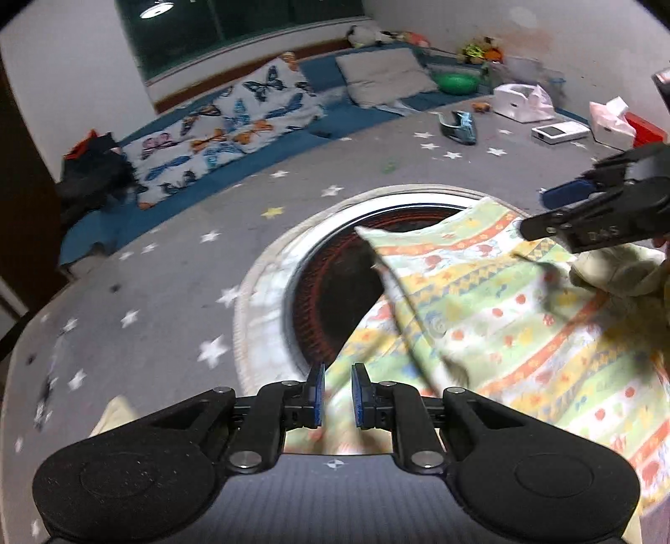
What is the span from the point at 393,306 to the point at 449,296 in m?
0.040

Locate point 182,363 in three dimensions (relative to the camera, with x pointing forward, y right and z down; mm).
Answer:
(232, -129, 57)

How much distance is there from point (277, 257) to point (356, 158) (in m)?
0.209

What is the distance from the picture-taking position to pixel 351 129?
139.0 cm

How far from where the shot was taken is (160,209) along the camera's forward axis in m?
1.239

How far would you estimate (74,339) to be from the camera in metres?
0.287

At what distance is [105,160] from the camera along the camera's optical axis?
1139 mm

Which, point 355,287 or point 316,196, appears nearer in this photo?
point 355,287

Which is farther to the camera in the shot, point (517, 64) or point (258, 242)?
point (517, 64)

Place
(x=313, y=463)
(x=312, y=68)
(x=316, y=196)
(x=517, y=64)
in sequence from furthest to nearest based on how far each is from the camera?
(x=312, y=68)
(x=517, y=64)
(x=316, y=196)
(x=313, y=463)

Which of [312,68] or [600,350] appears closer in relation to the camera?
[600,350]

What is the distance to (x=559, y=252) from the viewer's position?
8.97 inches

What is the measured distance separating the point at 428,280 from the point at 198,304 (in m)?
0.207

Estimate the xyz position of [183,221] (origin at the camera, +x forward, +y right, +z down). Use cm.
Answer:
(40.0, -22.1, -10.5)

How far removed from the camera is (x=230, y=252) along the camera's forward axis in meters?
0.320

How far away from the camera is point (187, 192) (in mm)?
1278

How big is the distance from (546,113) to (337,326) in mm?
594

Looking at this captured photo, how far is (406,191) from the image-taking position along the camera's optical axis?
33.2 cm

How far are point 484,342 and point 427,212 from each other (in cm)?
16.5

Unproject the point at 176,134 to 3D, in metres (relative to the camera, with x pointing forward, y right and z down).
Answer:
(1.347, -0.860, -0.859)

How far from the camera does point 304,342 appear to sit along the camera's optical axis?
0.755 ft

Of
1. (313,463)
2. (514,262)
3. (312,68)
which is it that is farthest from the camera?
(312,68)

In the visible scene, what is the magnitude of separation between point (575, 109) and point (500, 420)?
6.838 feet
